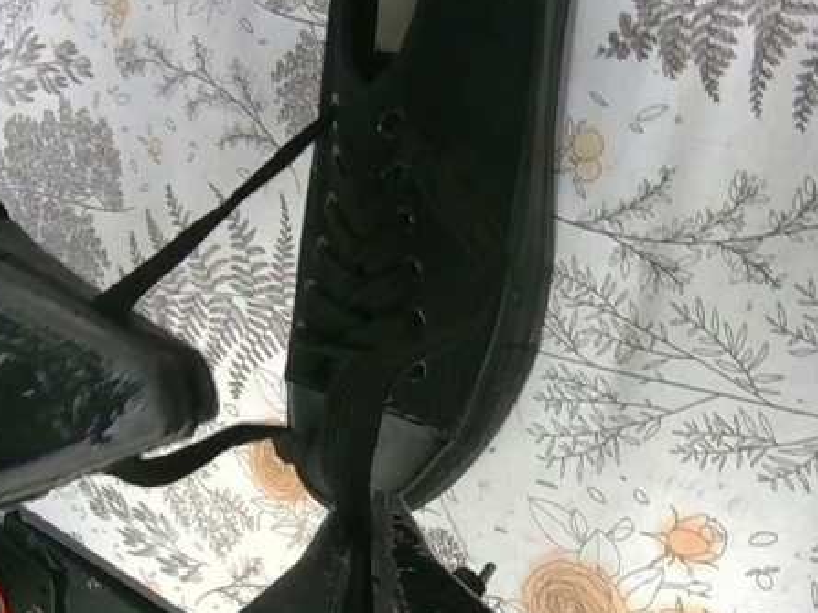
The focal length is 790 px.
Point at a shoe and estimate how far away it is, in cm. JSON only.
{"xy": [429, 180], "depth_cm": 24.2}
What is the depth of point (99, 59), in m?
0.385
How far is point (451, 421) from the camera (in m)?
0.272
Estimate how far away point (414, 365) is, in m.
0.264
